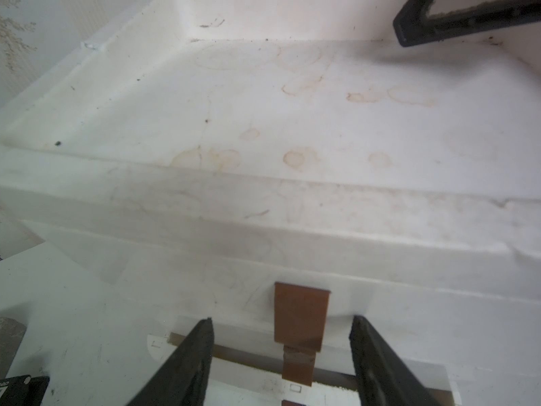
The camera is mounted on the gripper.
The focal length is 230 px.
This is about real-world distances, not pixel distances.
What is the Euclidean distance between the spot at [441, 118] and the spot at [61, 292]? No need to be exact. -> About 45 cm.
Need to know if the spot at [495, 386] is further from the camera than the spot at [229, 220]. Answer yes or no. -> yes
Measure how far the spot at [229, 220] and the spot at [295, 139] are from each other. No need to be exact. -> Somewhere around 5 cm.
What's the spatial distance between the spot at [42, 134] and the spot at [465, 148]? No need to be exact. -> The distance is about 18 cm.
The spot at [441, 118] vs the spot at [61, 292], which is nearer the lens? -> Looks like the spot at [441, 118].
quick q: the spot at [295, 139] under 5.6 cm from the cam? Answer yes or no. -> no
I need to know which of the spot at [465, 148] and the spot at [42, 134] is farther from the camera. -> The spot at [42, 134], it's more distant.
